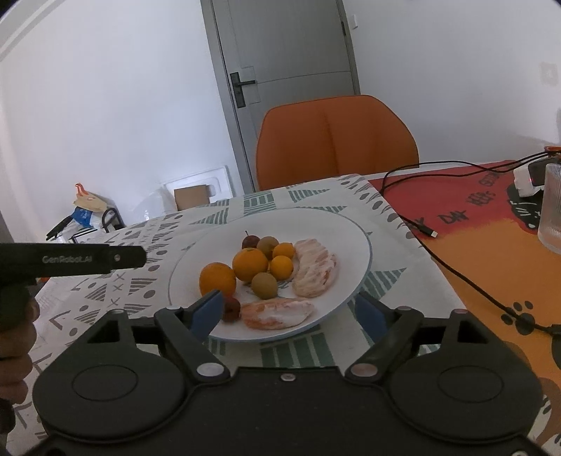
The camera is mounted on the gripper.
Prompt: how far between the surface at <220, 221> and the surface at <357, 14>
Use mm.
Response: That's roughly 1534 millimetres.

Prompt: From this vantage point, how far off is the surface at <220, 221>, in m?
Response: 0.44 metres from the camera.

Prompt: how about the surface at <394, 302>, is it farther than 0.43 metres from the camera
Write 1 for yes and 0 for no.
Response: 0

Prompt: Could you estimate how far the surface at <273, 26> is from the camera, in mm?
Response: Estimated at 1275 millimetres.

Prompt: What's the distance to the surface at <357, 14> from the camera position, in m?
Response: Approximately 1.11 metres.

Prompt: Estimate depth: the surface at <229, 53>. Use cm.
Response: Around 133 centimetres.

